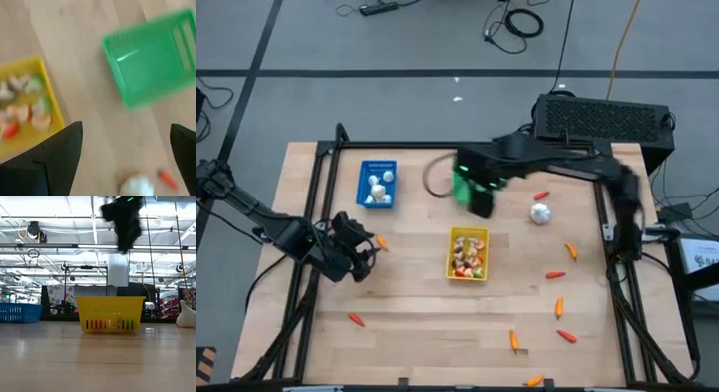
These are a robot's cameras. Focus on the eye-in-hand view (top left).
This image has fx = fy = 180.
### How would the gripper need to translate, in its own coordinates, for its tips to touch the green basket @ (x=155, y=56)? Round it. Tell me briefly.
Looks like 0.07 metres right, 0.02 metres up and 0.23 metres forward.

